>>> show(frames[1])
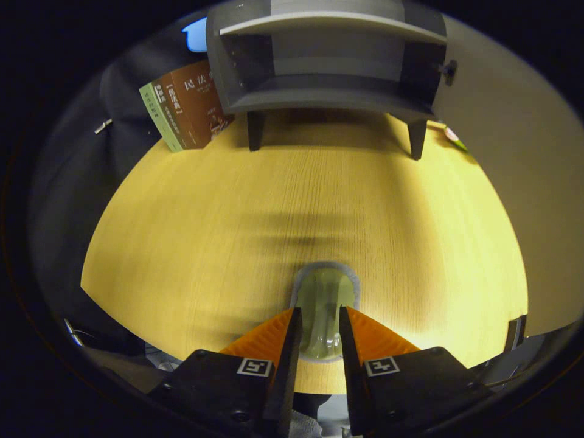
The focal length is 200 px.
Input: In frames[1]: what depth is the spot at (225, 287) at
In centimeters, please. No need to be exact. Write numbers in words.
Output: sixteen centimetres
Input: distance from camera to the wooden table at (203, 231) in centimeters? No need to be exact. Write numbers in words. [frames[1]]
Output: nineteen centimetres
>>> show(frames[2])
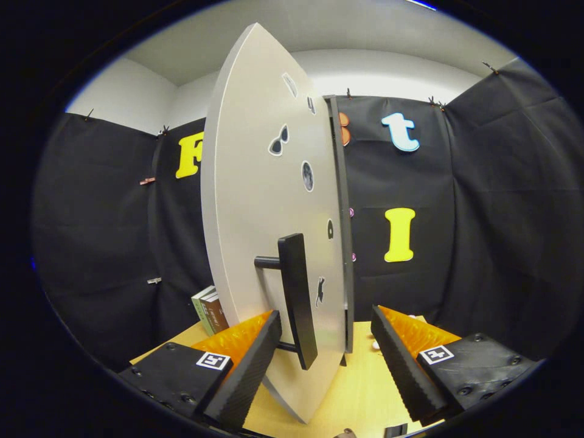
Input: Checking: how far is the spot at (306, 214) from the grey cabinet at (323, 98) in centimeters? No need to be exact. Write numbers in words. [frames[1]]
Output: fourteen centimetres
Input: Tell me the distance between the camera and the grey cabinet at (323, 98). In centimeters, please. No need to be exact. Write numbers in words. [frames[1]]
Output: sixteen centimetres
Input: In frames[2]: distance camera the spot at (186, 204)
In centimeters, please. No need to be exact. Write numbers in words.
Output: one hundred twelve centimetres
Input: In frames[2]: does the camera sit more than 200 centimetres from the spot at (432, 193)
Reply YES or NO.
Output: NO
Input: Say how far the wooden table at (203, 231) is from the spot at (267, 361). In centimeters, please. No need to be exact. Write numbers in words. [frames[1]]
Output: sixteen centimetres
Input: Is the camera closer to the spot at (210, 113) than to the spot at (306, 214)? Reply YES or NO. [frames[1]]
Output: NO
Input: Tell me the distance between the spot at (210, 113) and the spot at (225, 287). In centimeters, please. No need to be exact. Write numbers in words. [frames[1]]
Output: twenty-six centimetres
